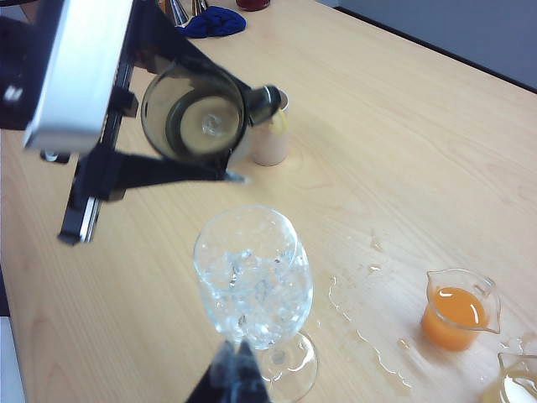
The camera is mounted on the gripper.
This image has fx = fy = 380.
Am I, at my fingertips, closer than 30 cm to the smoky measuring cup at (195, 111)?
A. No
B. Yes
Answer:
B. Yes
